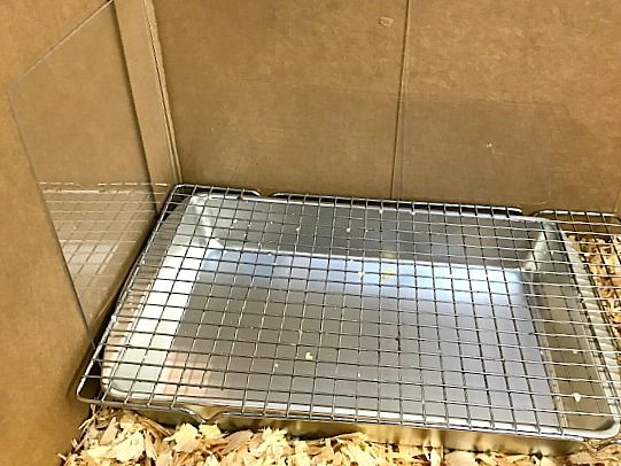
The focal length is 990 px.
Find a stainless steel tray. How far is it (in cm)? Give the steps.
Pixel: (364, 324)
Edges: (121, 296), (612, 351)
Size in the image = √((612 - 121)² + (351 - 296)²) = 494 px
Real size ≈ 33.0 cm
Distance = focal length × real size / size in the image = 990 × 33.0 / 494 = 66.1 cm
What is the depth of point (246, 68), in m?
0.686
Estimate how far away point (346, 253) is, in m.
0.708
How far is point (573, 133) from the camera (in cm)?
70.5
